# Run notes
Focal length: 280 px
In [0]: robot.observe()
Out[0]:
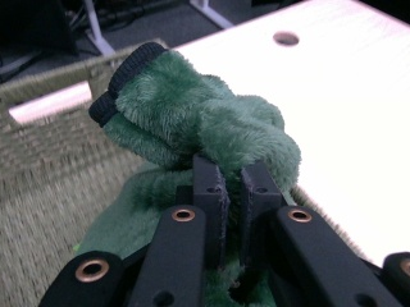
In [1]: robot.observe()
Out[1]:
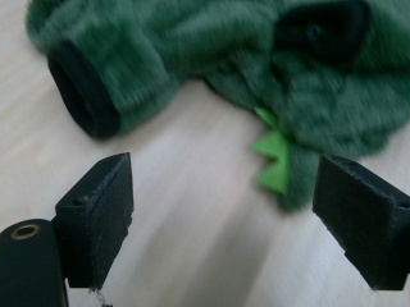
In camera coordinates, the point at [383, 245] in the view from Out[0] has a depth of 297 millimetres.
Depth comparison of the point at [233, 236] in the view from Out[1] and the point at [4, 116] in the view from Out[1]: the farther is the point at [4, 116] in the view from Out[1].
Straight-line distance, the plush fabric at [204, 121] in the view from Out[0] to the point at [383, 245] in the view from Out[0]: 288 millimetres.
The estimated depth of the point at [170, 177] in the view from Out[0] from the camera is 123 millimetres.
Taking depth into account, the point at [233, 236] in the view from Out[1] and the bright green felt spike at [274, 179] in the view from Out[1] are 34 millimetres apart.
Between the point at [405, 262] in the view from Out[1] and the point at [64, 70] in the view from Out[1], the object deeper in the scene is the point at [64, 70] in the view from Out[1].
